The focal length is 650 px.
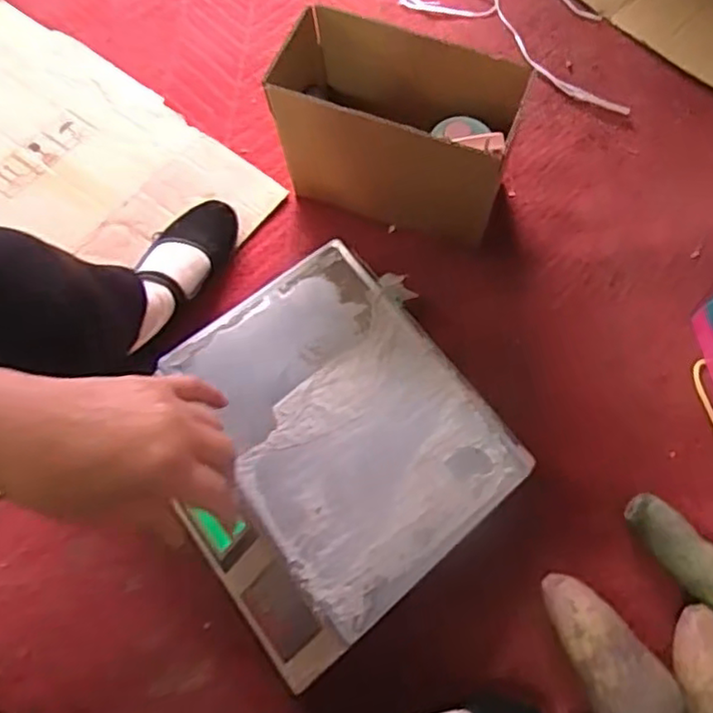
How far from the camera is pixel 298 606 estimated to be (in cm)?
73.0

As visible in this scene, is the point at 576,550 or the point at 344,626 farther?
the point at 576,550

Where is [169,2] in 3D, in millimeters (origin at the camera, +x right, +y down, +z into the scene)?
(-305, -577, 1034)

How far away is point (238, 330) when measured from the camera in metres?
0.744

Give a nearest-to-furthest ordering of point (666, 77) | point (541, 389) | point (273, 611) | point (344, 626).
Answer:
point (344, 626) < point (273, 611) < point (541, 389) < point (666, 77)

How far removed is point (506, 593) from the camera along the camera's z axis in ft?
2.492

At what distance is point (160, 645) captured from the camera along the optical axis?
30.49 inches

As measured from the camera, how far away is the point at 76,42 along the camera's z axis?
1.013 meters

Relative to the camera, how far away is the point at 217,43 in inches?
39.37

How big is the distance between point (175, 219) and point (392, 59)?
0.348 meters

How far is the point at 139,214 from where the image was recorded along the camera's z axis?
2.958 ft

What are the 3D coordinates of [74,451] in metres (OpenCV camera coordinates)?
(-0.131, 0.040, 0.357)

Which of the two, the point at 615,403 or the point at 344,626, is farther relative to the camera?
the point at 615,403

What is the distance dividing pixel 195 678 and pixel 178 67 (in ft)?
2.572

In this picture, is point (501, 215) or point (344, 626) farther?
point (501, 215)

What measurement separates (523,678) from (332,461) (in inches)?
11.63

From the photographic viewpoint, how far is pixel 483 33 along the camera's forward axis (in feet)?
3.187

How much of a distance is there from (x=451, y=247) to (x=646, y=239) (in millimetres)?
272

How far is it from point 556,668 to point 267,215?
2.050 feet

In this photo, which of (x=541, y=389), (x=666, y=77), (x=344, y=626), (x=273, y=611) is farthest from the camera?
(x=666, y=77)

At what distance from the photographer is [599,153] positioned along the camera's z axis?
35.28 inches

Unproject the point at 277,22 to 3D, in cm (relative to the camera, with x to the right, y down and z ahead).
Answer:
(-12.8, -53.4, 99.5)

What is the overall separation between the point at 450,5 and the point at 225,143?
1.433 ft
